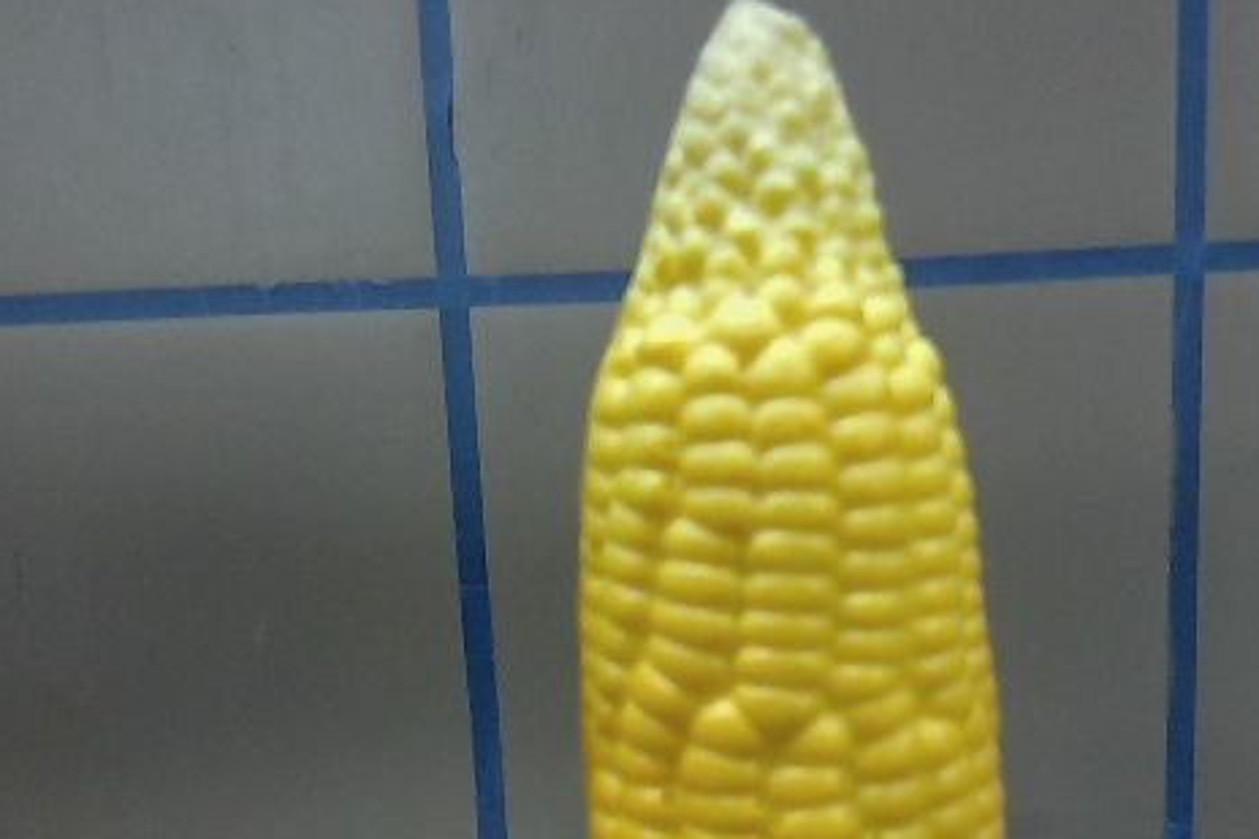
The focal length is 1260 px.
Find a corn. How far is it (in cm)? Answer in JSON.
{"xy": [790, 723], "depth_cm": 11.4}
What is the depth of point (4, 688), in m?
0.42
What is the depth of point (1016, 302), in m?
0.41
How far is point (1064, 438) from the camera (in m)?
0.41
